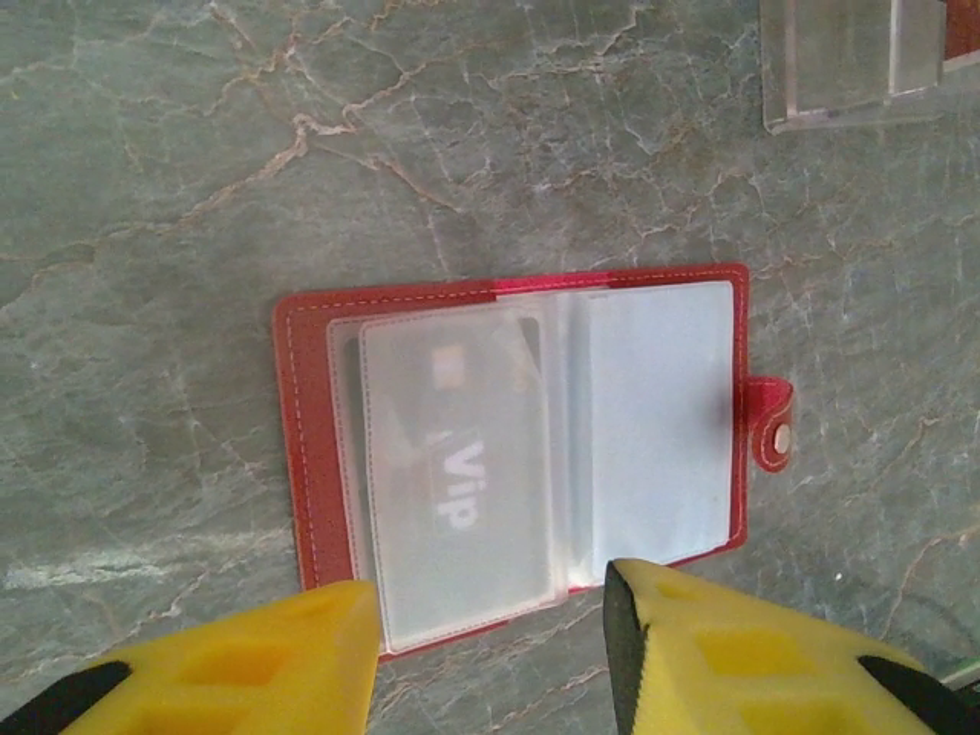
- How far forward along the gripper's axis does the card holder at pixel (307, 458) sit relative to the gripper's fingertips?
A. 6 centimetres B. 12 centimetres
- A.
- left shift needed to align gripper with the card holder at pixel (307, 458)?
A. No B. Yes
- B.
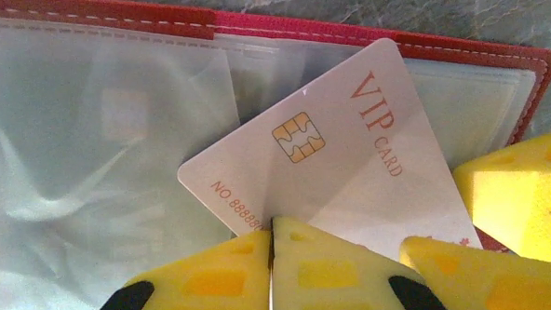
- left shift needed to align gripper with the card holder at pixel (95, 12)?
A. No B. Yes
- B.
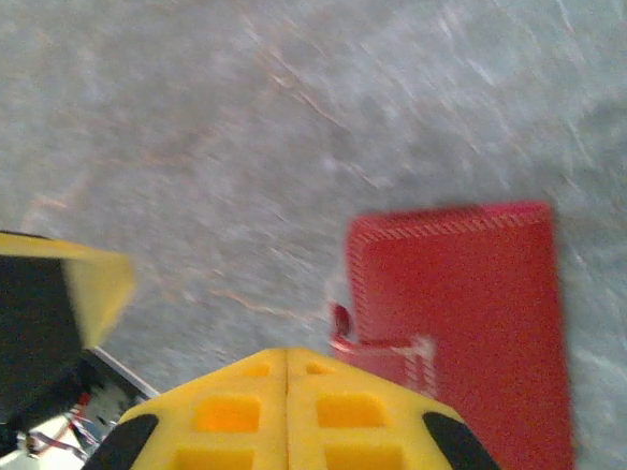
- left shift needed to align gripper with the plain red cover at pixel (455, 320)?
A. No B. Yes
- A.
